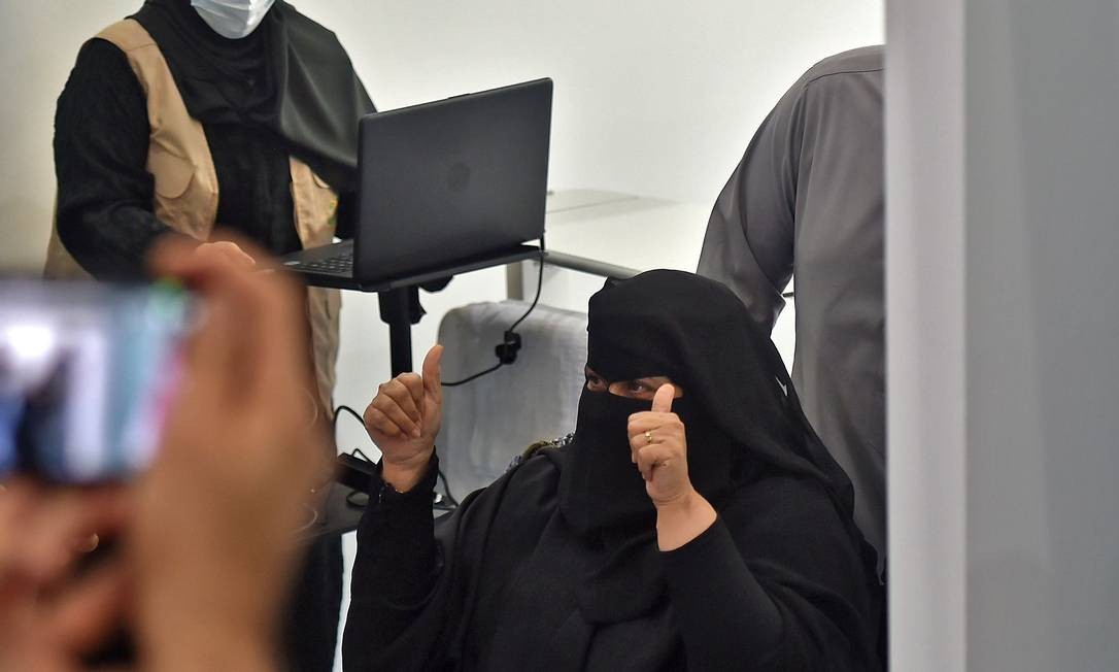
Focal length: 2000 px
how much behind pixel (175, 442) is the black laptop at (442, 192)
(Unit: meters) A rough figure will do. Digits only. 1.6
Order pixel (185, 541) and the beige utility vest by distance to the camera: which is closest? pixel (185, 541)
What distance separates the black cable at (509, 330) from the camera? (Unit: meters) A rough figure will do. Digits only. 3.0
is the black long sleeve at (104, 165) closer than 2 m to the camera No.
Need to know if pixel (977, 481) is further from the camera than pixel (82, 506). Yes.
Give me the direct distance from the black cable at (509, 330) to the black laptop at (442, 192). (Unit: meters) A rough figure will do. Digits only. 0.2
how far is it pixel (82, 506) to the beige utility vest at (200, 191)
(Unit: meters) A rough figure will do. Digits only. 2.0
